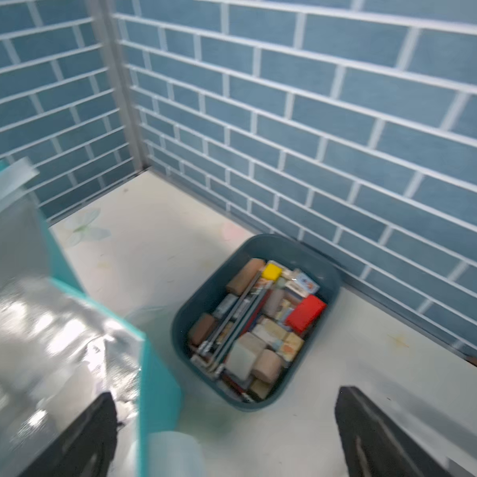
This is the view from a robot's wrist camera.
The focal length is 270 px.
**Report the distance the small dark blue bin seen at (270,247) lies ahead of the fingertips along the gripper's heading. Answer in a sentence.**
In the gripper's forward direction, the gap from the tips to the small dark blue bin seen at (270,247) measures 36.5 centimetres.

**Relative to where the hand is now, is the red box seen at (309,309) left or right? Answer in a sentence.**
Aligning the TCP with the red box seen at (309,309) requires a shift to the right.

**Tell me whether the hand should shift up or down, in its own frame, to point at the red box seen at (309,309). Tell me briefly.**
You'd move down.

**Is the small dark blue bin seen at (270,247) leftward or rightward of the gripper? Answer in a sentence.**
To line up with the small dark blue bin seen at (270,247), the gripper must shift right.

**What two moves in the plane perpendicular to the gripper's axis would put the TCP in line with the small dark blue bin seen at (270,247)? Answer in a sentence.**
The gripper should go 8.2 centimetres to the right and 12.6 centimetres down.

